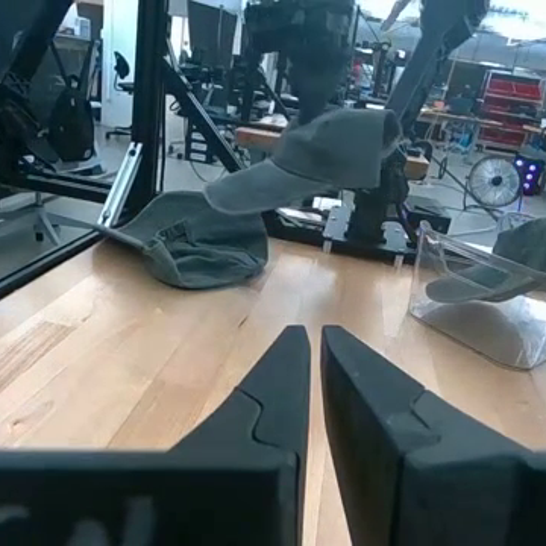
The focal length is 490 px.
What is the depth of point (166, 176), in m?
0.966
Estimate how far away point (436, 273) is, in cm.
52.8
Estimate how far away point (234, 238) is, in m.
0.679
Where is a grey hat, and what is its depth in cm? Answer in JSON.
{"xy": [203, 247], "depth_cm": 65.1}
